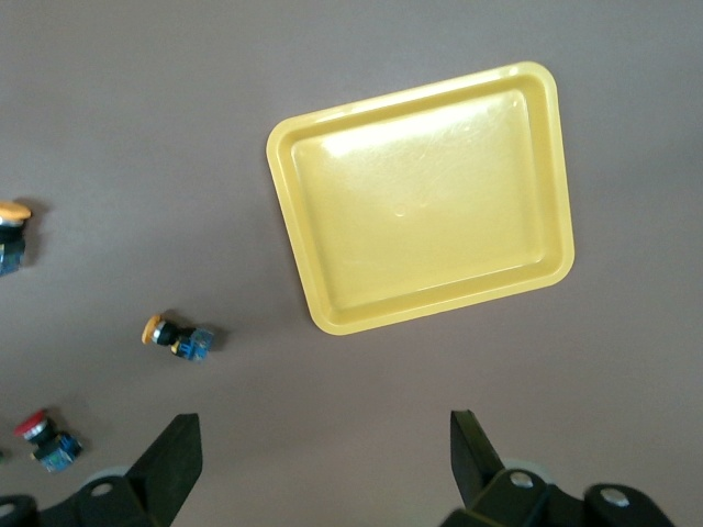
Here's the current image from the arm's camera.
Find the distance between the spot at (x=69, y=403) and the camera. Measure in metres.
0.566 meters
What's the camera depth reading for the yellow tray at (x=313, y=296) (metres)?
0.519 meters
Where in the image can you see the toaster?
No toaster in this image
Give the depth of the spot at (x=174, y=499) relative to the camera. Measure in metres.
0.127 meters
